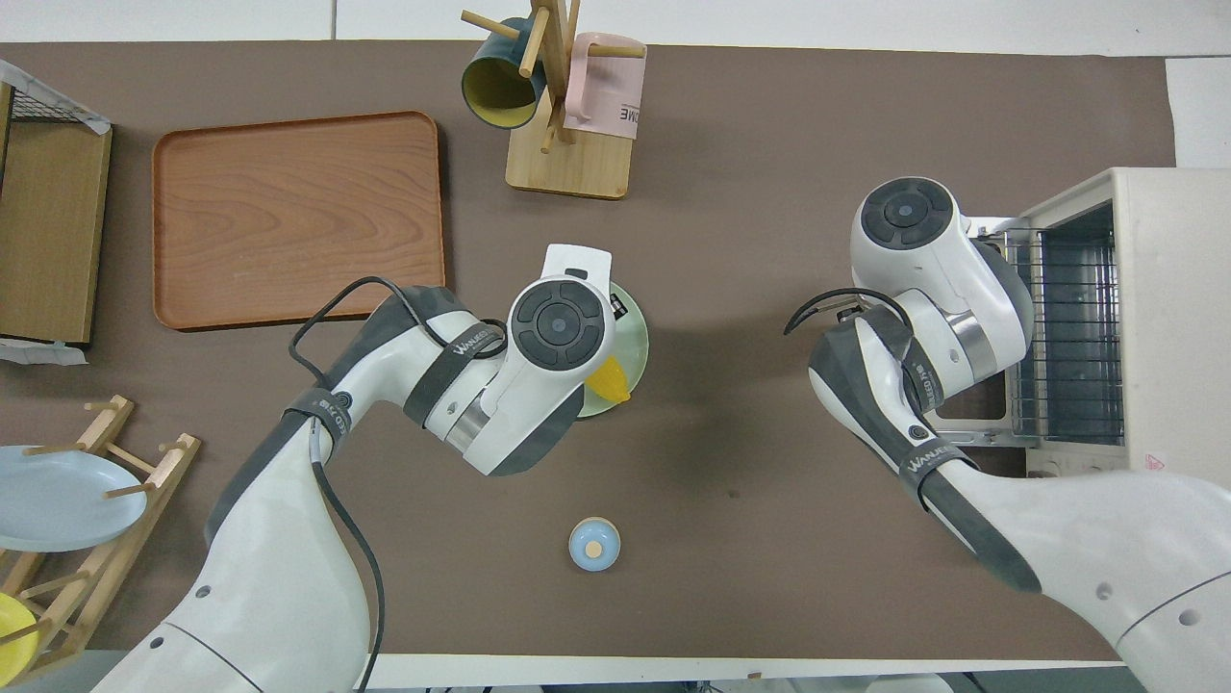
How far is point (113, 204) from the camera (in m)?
0.868
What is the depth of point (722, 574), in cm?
82.4
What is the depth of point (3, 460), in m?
0.744
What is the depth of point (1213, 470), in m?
0.642
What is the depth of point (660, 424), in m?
0.843
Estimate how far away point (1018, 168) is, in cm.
87.8
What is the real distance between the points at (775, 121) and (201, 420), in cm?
84.2
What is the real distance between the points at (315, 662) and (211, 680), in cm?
5.1
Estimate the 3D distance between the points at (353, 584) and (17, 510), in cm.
55.3
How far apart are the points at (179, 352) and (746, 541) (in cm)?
76.5
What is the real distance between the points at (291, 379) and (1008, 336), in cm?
79.2
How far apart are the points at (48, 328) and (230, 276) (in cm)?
23.4
